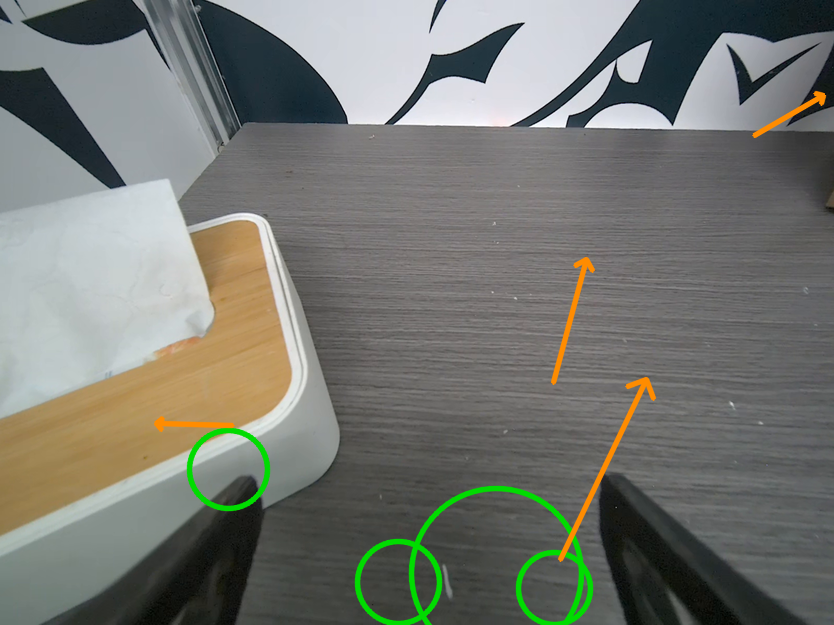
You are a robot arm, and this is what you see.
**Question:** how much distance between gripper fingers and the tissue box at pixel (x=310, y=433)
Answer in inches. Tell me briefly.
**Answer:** approx 2.3 inches

